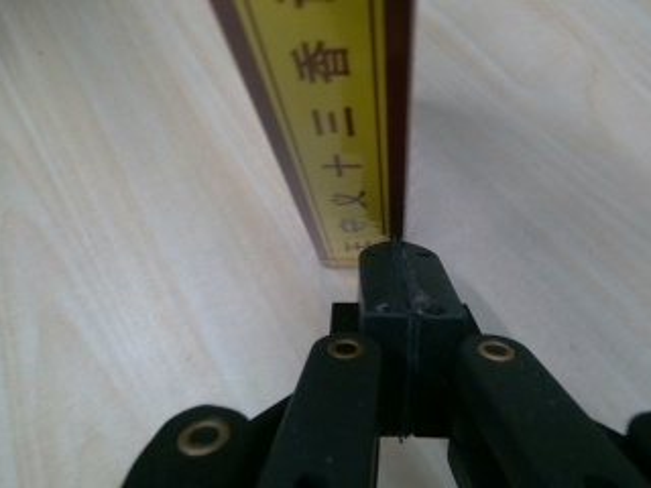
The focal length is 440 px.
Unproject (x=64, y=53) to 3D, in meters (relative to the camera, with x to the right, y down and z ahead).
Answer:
(-0.102, -0.074, 0.178)

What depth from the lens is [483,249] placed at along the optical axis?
0.391 feet

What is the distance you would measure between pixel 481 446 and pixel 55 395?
113mm

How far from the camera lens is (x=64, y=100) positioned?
0.167 m

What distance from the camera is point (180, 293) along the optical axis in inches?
5.04

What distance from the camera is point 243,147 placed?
146mm

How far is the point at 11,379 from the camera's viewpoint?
0.126 metres

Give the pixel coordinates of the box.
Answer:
(334, 123)

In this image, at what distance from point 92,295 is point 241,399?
0.183ft

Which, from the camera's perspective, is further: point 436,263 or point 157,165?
point 157,165

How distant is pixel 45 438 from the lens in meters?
0.118

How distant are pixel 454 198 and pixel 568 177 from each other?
0.109 feet

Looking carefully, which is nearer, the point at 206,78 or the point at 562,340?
the point at 562,340

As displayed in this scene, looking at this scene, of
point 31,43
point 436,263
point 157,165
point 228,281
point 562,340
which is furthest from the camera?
point 31,43

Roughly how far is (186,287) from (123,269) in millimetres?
22

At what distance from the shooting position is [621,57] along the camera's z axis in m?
0.137

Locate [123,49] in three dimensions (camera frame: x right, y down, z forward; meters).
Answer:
(-0.078, -0.075, 0.174)

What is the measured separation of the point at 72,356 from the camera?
0.126 meters
